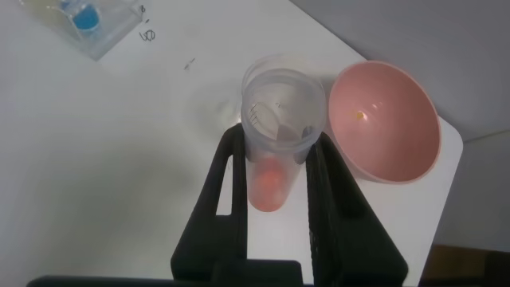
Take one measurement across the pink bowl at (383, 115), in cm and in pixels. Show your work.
True size ≈ 14.7 cm
Edges: (369, 61), (399, 182)
Apparent size = sqrt((399 - 369)^2 + (182 - 61)^2) = 125 px
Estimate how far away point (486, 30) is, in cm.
29.4
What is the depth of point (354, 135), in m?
0.341
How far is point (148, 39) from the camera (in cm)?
32.7
